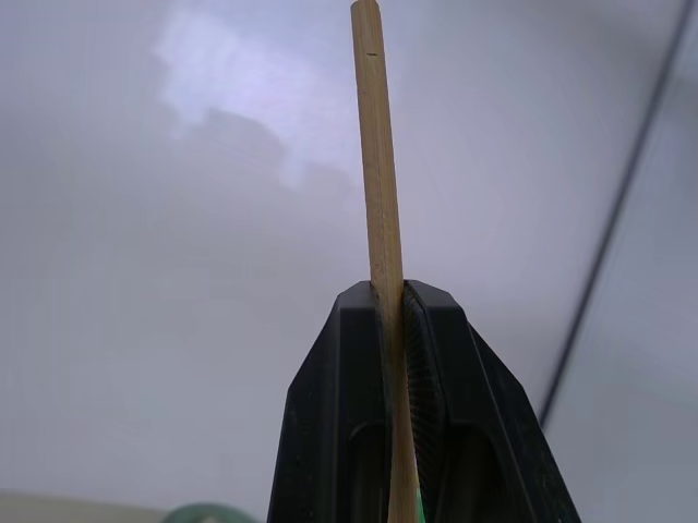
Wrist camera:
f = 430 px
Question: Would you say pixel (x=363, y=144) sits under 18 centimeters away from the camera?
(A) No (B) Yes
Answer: (B)

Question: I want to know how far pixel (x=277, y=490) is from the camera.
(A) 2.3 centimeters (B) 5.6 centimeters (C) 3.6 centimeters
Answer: (B)

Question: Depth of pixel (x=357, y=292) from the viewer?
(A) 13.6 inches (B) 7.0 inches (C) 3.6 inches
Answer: (C)

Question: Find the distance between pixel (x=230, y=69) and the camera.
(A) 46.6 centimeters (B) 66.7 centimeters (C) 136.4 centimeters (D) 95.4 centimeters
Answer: (A)

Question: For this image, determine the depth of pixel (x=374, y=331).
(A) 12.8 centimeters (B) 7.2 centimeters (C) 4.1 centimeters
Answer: (B)

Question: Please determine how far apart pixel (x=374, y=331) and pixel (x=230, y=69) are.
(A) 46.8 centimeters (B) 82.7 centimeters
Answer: (A)

